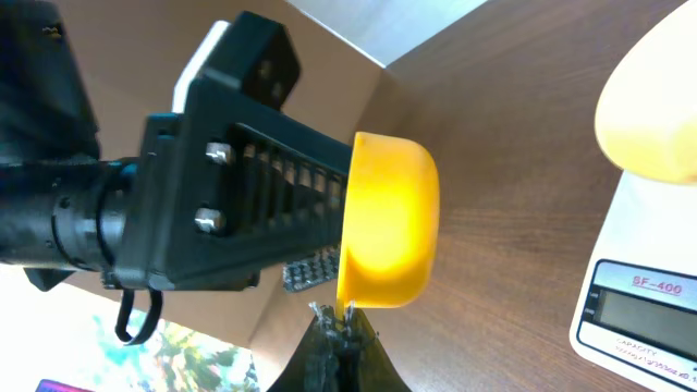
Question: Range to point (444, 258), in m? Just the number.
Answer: 0.391

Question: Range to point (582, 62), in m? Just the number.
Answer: 0.352

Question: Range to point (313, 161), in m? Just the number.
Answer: 0.109

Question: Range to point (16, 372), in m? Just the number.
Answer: 1.909

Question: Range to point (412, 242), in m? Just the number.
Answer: 0.098

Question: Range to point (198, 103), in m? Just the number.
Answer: 0.107

